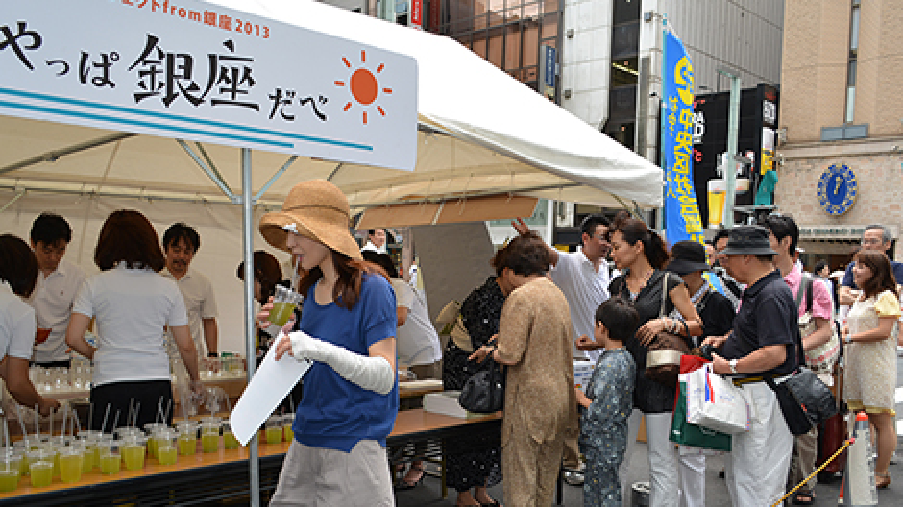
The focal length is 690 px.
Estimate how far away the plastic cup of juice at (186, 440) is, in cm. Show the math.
Edges: (186, 420), (188, 455)
Physical size: about 15.7 cm
Apparent size = sqrt((188 - 186)^2 + (455 - 420)^2) = 35 px
Depth = focal length * physical size / apparent size = 690 * 15.7 / 35 = 309.5 cm
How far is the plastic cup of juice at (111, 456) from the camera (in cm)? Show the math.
Edges: (110, 439), (110, 474)
Physical size: about 14.5 cm
Apparent size = 474 - 439 = 35 px
Depth = focal length * physical size / apparent size = 690 * 14.5 / 35 = 285.9 cm
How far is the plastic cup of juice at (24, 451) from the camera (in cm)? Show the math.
Edges: (19, 440), (27, 473)
Physical size: about 13.1 cm
Apparent size = sqrt((27 - 19)^2 + (473 - 440)^2) = 34 px
Depth = focal length * physical size / apparent size = 690 * 13.1 / 34 = 265.9 cm
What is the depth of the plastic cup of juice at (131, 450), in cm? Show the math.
Edges: (133, 435), (133, 470)
Physical size: about 14.6 cm
Apparent size = 470 - 435 = 35 px
Depth = focal length * physical size / apparent size = 690 * 14.6 / 35 = 287.8 cm
